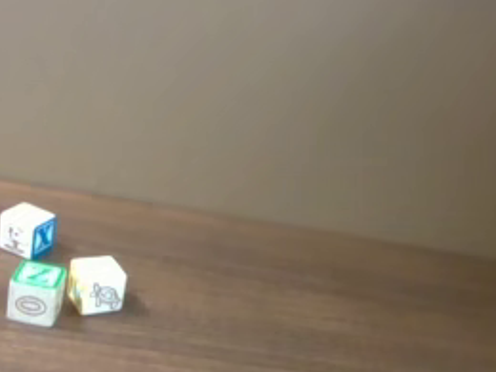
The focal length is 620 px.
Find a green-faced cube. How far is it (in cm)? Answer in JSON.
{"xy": [39, 279], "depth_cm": 40.3}
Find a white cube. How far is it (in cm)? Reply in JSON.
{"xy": [98, 277], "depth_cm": 42.7}
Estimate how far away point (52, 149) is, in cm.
59.4
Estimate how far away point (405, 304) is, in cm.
57.0
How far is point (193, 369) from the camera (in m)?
0.410
